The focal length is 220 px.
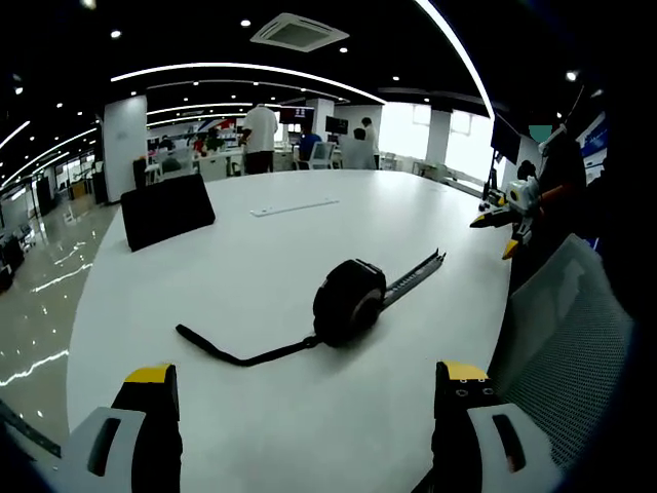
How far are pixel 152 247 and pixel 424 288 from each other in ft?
1.822

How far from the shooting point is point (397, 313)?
278 mm

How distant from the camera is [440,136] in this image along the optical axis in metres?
4.301

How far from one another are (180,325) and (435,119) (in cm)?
642.0

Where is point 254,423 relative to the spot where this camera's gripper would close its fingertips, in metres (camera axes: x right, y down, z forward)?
(-0.059, 0.090, 0.034)

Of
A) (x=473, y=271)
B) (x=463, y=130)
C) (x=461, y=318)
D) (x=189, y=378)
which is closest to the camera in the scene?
(x=189, y=378)

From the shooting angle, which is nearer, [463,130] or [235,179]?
[235,179]

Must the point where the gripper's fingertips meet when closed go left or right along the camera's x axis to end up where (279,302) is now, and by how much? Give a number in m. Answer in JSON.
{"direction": "left", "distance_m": 0.053}

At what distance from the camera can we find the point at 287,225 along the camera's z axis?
1.650ft

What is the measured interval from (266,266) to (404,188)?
0.884 meters

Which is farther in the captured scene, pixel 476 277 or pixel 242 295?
pixel 476 277

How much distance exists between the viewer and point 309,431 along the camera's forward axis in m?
0.148

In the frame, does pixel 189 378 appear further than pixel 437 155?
No

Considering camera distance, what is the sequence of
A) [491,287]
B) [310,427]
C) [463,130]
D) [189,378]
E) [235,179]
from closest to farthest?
1. [310,427]
2. [189,378]
3. [491,287]
4. [235,179]
5. [463,130]

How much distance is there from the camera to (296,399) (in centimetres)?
17.6

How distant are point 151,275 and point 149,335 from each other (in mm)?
144

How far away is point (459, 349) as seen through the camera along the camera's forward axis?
0.220 m

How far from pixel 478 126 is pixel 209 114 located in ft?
24.923

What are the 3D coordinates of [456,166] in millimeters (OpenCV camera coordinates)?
(3505, -2296, 4271)

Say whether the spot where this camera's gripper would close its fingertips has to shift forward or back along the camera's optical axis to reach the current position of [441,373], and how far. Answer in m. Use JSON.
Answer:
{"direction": "back", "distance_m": 0.030}

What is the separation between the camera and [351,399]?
17.7cm

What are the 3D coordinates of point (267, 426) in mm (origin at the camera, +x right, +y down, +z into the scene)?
(-43, 150, 149)

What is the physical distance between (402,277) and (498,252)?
403mm

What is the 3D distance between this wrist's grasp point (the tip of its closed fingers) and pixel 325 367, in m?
0.109

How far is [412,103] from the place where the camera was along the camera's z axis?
14.853 feet

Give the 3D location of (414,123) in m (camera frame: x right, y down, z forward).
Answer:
(2.733, -3.761, 4.774)

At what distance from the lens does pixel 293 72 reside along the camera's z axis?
3.526 meters
